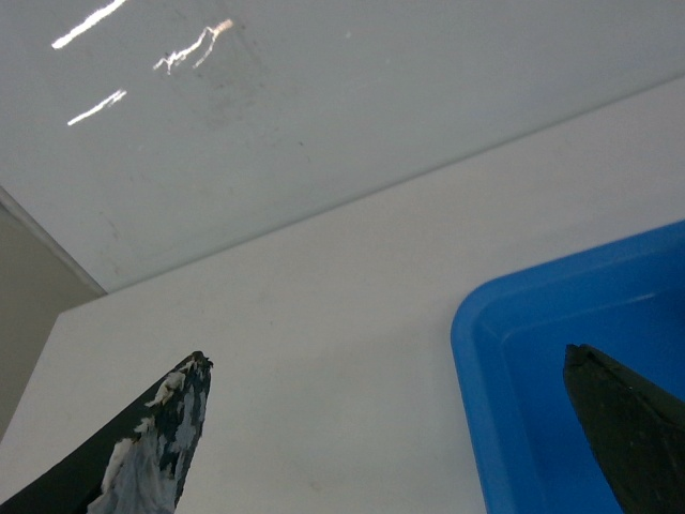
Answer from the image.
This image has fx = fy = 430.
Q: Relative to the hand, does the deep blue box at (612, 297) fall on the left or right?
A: Right.
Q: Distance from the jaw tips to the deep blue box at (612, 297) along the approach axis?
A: 0.120 meters.
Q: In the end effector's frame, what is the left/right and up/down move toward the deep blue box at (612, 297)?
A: Right: 0.137 meters and down: 0.065 meters.
